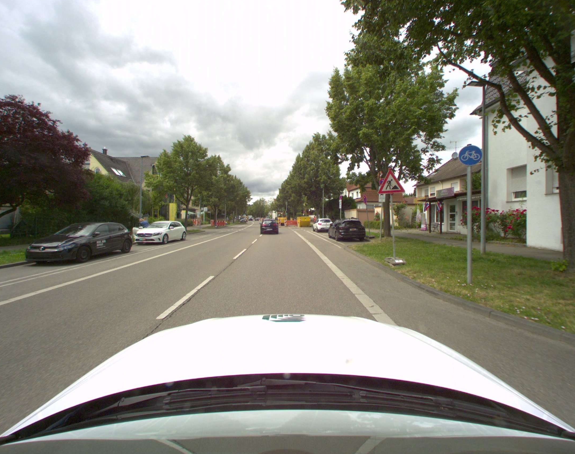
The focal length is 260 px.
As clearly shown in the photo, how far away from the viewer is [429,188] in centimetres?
3916

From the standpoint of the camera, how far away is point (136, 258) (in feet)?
33.7

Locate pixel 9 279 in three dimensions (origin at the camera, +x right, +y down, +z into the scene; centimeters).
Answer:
(-734, 137, 665)

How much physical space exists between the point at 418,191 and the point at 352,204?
10.0 metres

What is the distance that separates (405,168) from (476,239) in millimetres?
7087

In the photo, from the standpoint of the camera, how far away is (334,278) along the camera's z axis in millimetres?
6556

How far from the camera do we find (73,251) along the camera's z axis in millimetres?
8862

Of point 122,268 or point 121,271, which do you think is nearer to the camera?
point 121,271

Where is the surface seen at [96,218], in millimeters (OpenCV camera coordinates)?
(-15114, -676, 19968)

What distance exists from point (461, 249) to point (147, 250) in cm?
1408

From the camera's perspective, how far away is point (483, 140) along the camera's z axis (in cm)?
913

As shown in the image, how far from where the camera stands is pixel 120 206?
2072 centimetres

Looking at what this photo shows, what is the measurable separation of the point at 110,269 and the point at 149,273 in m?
1.91

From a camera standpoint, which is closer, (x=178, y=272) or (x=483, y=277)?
(x=483, y=277)

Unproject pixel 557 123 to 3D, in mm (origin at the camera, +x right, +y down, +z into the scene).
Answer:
(6044, -2310, 5889)

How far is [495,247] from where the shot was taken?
1114 centimetres

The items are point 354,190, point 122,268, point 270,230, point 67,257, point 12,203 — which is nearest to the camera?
point 122,268

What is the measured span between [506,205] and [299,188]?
1141 inches

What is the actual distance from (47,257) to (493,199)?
20.7 meters

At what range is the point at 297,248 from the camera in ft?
41.5

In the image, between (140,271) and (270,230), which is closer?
(140,271)

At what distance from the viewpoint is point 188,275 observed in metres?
7.06

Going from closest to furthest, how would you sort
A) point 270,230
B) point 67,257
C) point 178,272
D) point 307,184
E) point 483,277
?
point 483,277, point 178,272, point 67,257, point 270,230, point 307,184
